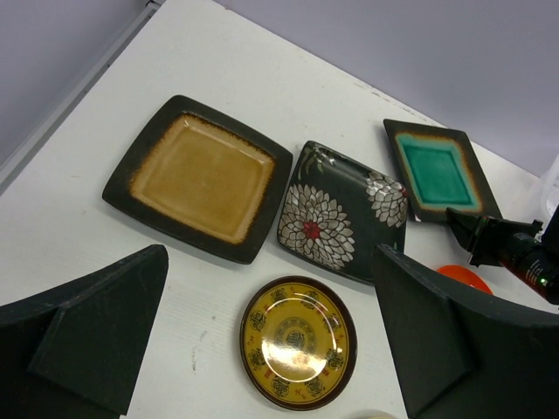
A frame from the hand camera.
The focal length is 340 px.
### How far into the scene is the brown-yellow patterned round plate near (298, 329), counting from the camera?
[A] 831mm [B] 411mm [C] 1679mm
[B]

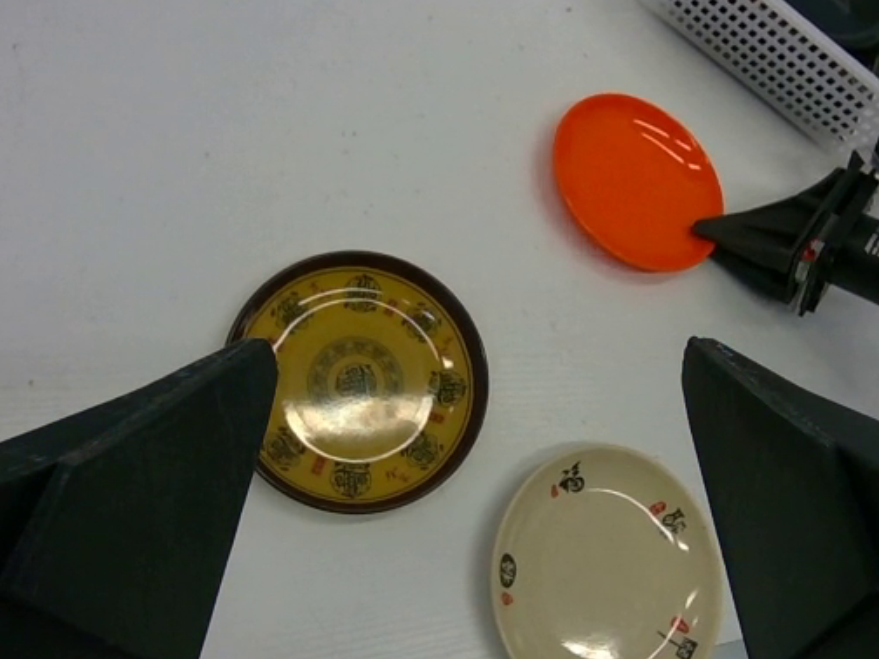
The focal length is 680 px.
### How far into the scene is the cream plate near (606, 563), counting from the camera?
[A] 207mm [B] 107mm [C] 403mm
[C]

